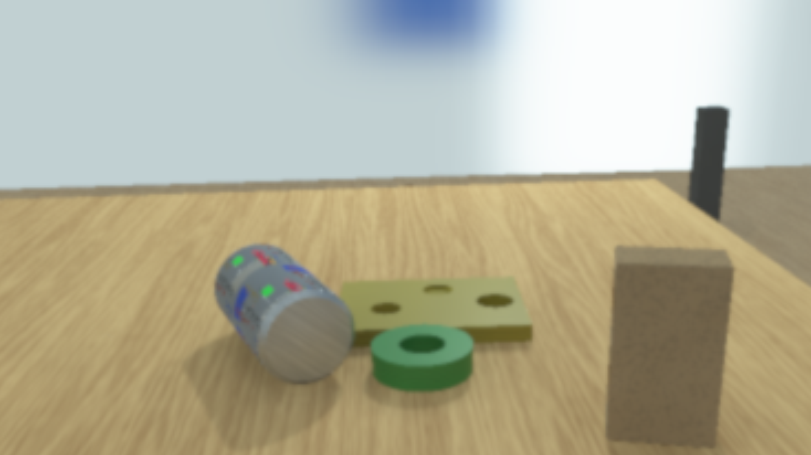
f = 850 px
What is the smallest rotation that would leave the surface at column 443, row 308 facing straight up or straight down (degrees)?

about 1°

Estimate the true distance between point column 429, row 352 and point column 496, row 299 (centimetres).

about 10.6 cm

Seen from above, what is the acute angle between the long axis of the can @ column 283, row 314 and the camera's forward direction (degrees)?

about 25°

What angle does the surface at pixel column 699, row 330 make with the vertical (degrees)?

about 0°

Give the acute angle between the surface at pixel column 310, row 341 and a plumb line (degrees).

about 0°

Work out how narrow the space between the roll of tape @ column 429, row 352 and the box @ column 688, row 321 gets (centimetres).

about 9.7 cm

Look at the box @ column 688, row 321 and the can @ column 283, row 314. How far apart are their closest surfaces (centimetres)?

about 17.0 cm

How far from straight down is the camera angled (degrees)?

about 74°

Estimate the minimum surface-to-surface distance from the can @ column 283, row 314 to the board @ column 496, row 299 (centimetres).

about 0.6 cm

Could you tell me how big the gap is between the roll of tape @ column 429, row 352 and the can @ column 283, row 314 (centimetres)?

about 1.2 cm

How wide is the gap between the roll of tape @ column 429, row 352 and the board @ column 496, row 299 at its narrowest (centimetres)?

about 0.5 cm

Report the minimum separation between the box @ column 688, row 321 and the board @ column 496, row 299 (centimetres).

about 11.7 cm

